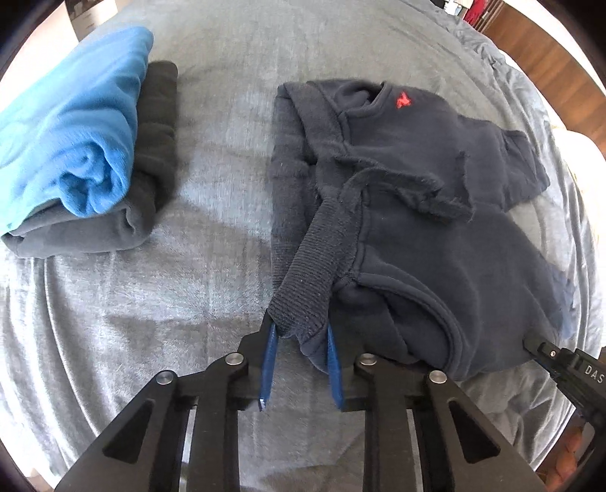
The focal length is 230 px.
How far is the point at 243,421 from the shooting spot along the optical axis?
0.11m

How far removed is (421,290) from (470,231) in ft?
0.25

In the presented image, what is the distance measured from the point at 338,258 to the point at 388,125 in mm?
131

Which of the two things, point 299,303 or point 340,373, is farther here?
point 299,303

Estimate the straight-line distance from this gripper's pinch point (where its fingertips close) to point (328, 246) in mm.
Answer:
44

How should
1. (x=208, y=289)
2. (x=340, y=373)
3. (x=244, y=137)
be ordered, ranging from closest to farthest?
(x=340, y=373) < (x=208, y=289) < (x=244, y=137)

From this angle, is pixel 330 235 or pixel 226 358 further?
pixel 330 235

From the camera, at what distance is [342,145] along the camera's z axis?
0.15 m

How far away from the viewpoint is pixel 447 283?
0.425ft

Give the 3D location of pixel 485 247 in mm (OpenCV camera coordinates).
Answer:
(147, -8, 145)

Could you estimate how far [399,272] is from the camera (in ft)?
0.42

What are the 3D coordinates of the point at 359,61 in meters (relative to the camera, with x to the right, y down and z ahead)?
(0.071, -0.243, 0.206)

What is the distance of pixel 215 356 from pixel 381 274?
109mm

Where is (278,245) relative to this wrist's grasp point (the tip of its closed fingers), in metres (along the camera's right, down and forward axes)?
(-0.013, -0.042, 0.007)

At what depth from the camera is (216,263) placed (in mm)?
139

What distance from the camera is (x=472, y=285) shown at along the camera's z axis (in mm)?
128

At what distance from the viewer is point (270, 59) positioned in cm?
18.6

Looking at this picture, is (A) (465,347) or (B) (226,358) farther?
(A) (465,347)

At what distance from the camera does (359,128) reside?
158 millimetres

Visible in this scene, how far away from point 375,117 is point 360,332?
0.532ft

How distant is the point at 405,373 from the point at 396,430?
2.7 cm

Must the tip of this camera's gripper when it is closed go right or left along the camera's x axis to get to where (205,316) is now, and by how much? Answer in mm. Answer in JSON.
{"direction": "left", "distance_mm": 58}

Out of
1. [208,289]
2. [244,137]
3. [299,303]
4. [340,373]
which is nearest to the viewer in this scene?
[340,373]

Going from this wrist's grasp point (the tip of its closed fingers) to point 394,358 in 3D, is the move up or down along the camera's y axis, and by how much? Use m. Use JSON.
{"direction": "down", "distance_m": 0.024}

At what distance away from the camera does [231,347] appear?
12.7cm

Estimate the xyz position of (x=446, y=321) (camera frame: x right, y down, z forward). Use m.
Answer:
(0.083, 0.036, 0.112)

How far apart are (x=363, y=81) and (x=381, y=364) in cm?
21.8
